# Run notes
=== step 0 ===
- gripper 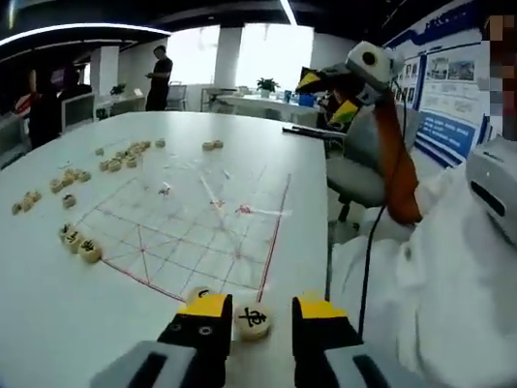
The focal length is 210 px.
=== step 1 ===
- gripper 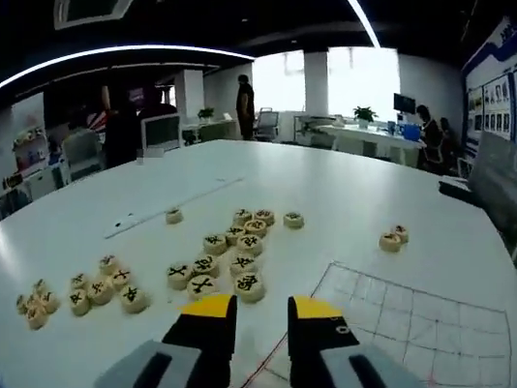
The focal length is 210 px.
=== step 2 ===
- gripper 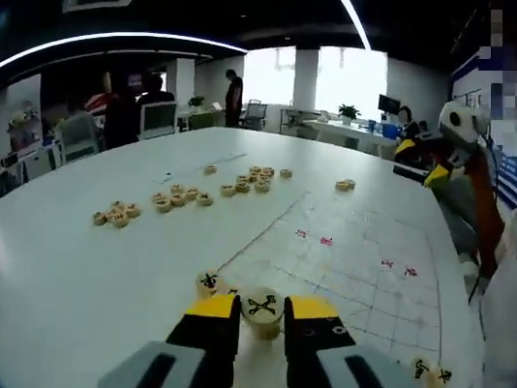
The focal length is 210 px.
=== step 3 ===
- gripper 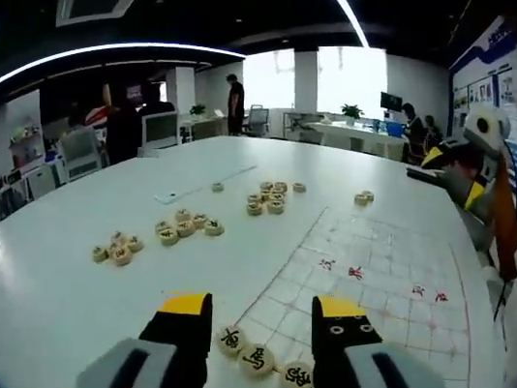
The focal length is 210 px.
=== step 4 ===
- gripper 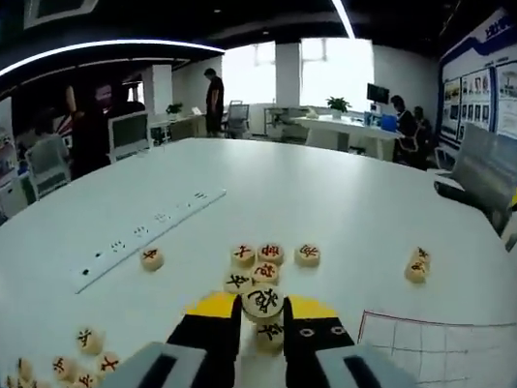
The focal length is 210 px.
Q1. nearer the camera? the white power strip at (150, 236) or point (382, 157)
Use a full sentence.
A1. Of the white power strip at (150, 236) and point (382, 157), the one in front from the camera's view is the white power strip at (150, 236).

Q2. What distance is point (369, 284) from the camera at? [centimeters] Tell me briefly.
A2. The camera's distance to point (369, 284) comes out to 16.9 cm.

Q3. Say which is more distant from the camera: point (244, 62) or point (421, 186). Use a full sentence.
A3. Comparing point (421, 186) and point (244, 62), the more distant object is point (244, 62).

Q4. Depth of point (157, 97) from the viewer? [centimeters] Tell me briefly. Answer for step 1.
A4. Measured from the camera, point (157, 97) is 209.9 cm away.

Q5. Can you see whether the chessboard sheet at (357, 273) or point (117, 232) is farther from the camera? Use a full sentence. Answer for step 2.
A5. Between the chessboard sheet at (357, 273) and point (117, 232), the more distant from the lens is point (117, 232).

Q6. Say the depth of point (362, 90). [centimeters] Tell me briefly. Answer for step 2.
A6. The range from the camera to point (362, 90) is 377.4 cm.

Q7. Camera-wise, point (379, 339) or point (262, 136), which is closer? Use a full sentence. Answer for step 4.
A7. Of the two, point (379, 339) and point (262, 136), the one nearest the camera is point (379, 339).

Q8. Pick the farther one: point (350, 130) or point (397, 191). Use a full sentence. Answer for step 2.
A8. When point (350, 130) and point (397, 191) are compared by camera distance, the farther is point (350, 130).

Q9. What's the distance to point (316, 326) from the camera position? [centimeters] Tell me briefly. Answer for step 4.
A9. Point (316, 326) appears at a camera distance of 6.9 cm.

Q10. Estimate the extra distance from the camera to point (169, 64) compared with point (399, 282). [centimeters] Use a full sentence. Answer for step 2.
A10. From the camera, point (169, 64) is more distant than point (399, 282) by 484.5 cm.

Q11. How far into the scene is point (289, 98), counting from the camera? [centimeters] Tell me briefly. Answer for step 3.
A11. Point (289, 98) lies at roughly 475.1 cm from the camera.

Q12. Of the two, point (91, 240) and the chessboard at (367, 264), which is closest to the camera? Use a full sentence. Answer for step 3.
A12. Of point (91, 240) and the chessboard at (367, 264), the lower depth value goes to the chessboard at (367, 264).

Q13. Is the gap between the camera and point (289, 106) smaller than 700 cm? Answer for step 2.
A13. yes

